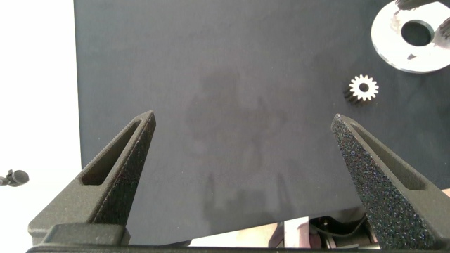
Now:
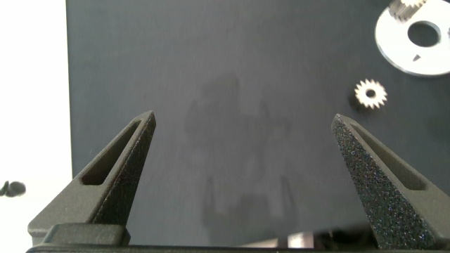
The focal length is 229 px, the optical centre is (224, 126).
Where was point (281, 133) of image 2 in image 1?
[278, 124]
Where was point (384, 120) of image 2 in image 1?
[376, 114]
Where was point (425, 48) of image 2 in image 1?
[418, 47]
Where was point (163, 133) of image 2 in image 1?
[166, 123]
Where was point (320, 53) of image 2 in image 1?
[318, 49]
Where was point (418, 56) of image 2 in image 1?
[412, 55]
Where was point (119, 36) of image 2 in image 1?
[125, 30]
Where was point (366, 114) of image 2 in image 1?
[359, 106]
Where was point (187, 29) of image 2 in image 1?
[190, 24]
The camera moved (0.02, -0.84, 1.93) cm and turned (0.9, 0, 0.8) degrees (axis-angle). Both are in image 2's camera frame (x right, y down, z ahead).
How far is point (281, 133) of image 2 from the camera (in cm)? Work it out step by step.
Same point in image 1: (278, 124)
Lens distortion: small
With the camera's turn undone = (278, 124) rotated by (-0.9, 0, -0.8) degrees = (278, 127)
Parallax in y = 127 - 133 = -6 px, too small to triangulate
Estimated depth: about 35.2 cm
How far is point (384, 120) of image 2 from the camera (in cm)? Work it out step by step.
Same point in image 1: (376, 114)
Lens distortion: small
With the camera's turn undone = (376, 114) rotated by (-0.9, 0, -0.8) degrees = (376, 115)
Parallax in x = 376 - 384 = -8 px, too small to triangulate
Estimated depth: about 34.2 cm
